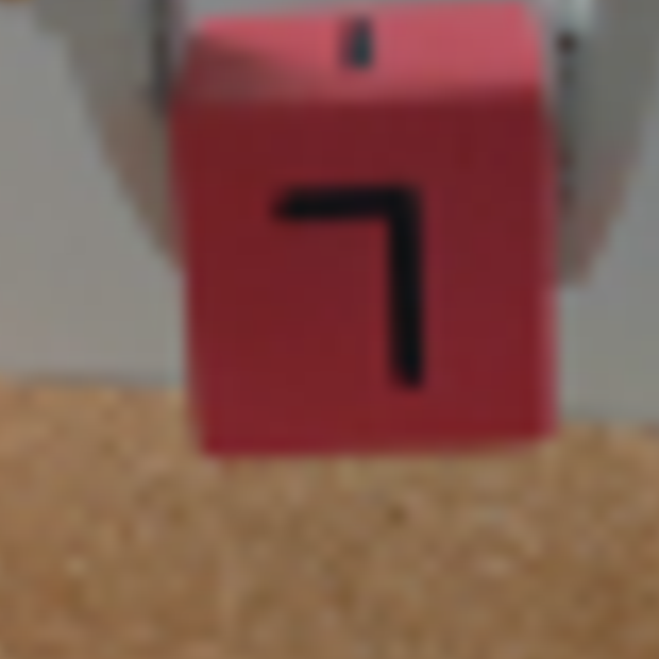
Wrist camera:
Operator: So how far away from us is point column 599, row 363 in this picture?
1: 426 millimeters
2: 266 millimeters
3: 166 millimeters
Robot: 1
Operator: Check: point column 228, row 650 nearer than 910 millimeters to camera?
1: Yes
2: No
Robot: 1
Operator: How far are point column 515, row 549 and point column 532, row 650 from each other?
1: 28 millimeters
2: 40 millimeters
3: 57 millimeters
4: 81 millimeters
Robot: 1
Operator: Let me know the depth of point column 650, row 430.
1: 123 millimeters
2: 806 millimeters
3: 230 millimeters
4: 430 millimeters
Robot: 4
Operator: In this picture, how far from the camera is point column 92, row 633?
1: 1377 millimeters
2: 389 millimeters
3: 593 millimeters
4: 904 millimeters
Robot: 2
